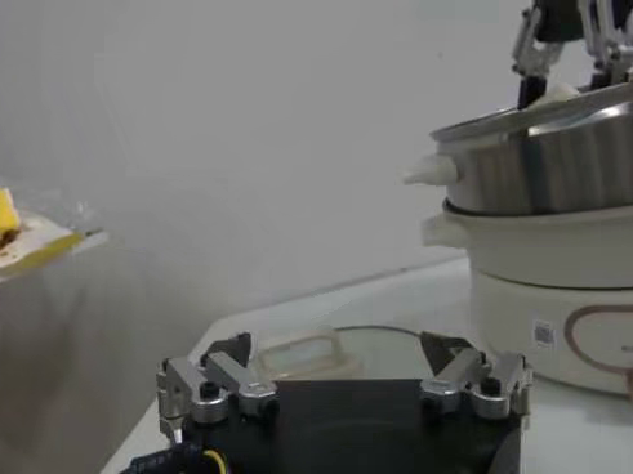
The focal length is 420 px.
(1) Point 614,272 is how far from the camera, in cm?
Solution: 28.1 cm
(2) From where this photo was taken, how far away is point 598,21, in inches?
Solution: 11.6 in
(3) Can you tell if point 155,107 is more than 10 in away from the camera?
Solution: Yes
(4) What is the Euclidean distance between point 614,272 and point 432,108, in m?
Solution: 0.449 m
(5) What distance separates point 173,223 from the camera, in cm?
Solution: 75.1 cm
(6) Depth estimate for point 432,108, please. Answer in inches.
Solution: 26.3 in
